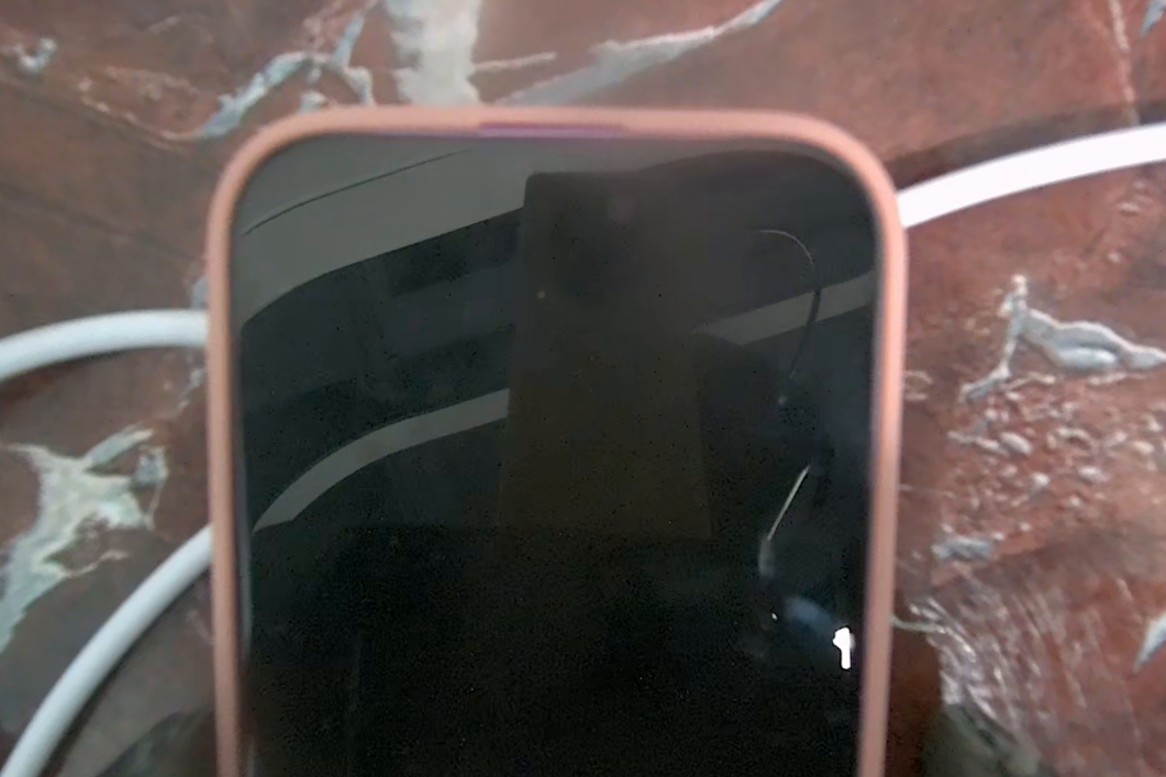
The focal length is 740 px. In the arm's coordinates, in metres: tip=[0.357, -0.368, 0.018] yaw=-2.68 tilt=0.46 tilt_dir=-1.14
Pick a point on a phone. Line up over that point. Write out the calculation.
Phone: at (440, 685)
Spot straight below the gripper: (567, 737)
Error right in the picture: about -0.015 m
Error up in the picture: about 0.011 m
Picture right, in the arm's axes = (cos(yaw), sin(yaw)) = (cos(-2.68), sin(-2.68)) = (-0.895, -0.445)
Picture up, in the arm's axes = (-sin(yaw), cos(yaw)) = (0.445, -0.895)
Move = error right * picture right + error up * picture up = -0.015 * (-0.895, -0.445) + 0.011 * (0.445, -0.895) = (0.018, -0.003) m
Goal = tip + move = (0.357, -0.368) + (0.018, -0.003) = (0.375, -0.371) m
Distance to move = sqrt(0.018^2 + (-0.003)^2) = 0.018 m
Lined up before the move (within 0.02 m)? 0.018 < 0.02, so yes
